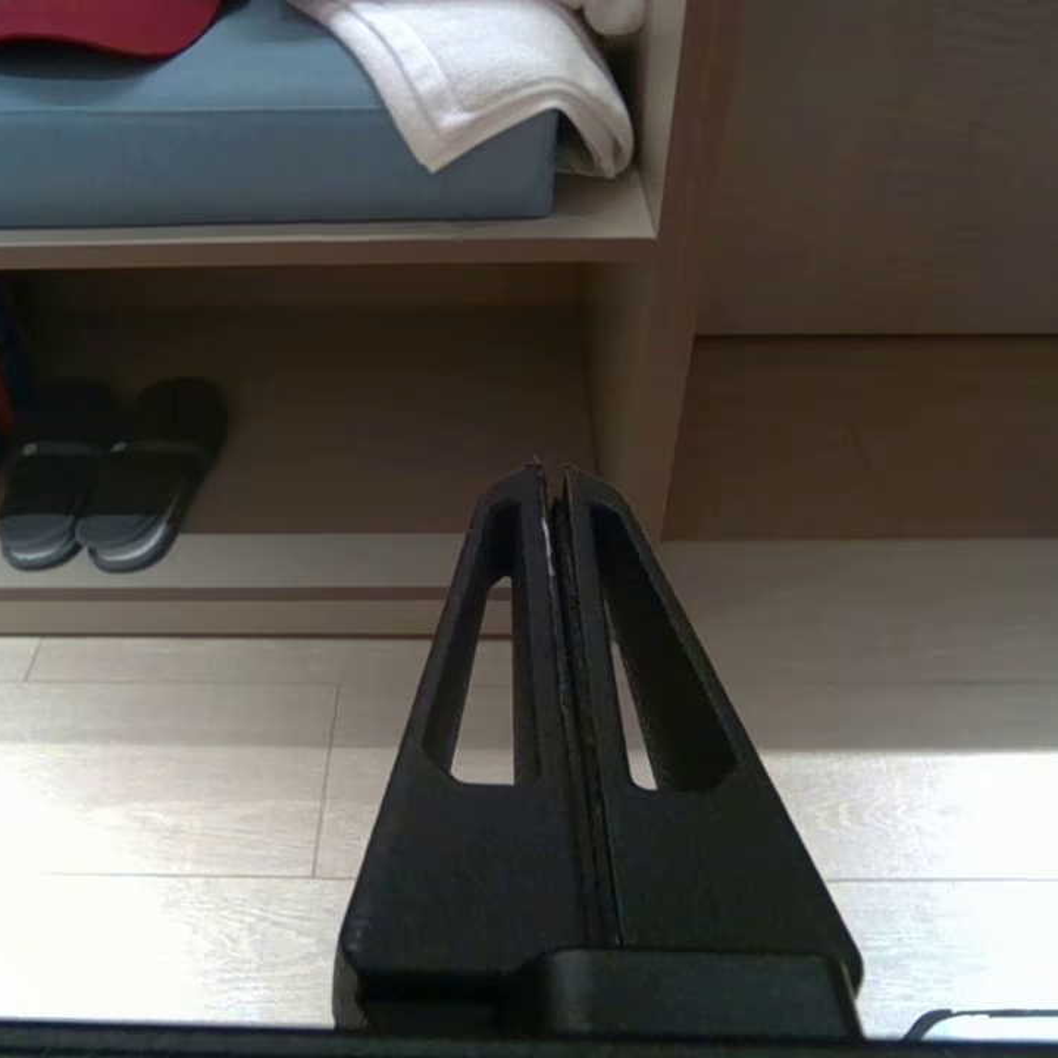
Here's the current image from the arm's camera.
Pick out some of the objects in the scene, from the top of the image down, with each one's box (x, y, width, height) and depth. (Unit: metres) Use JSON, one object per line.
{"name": "white towel", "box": [291, 0, 342, 178], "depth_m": 0.615}
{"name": "dark gray slide sandal", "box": [76, 378, 153, 195], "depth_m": 1.027}

